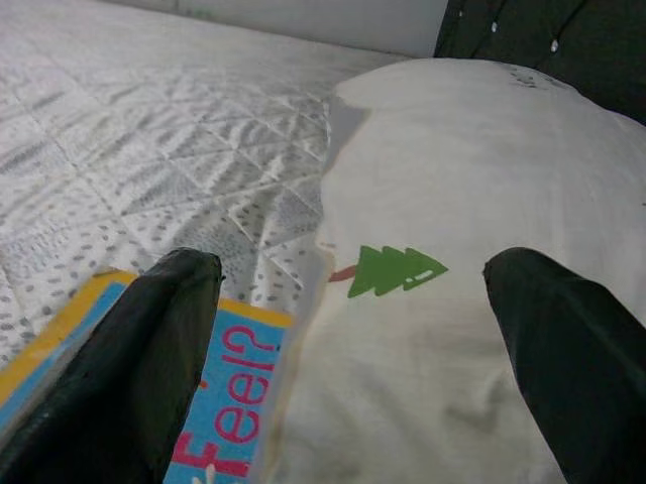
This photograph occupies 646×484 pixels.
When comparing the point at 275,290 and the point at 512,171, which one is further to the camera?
the point at 275,290

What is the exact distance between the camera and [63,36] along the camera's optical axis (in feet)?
2.76

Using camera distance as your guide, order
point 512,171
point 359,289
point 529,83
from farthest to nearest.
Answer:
point 529,83 > point 512,171 > point 359,289

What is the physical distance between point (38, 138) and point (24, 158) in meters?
0.05

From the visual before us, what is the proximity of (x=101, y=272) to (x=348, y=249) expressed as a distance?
217 millimetres

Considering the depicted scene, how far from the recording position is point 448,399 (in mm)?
159

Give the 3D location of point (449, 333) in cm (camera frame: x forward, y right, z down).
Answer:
(17.0, 5.2, 4.0)

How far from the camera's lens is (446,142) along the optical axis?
277mm

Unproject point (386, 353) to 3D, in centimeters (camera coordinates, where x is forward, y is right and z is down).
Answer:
(17.1, 2.6, 4.9)

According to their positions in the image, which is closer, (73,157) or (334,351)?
(334,351)

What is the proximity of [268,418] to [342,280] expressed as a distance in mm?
74

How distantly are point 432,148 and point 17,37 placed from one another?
0.90 meters

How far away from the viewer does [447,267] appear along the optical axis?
19.1cm

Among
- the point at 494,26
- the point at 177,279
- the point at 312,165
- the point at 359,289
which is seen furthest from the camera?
the point at 494,26

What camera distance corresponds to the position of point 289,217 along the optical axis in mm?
436

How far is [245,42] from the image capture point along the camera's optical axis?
104.9cm

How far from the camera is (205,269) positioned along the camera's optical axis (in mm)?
89

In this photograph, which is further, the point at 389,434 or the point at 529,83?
the point at 529,83

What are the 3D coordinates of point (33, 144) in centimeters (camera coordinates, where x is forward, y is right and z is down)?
(46.8, -33.4, -10.7)

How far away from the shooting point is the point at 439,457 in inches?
6.05

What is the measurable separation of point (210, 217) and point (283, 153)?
182 mm

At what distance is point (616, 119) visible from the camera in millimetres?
320

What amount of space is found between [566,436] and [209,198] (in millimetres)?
406
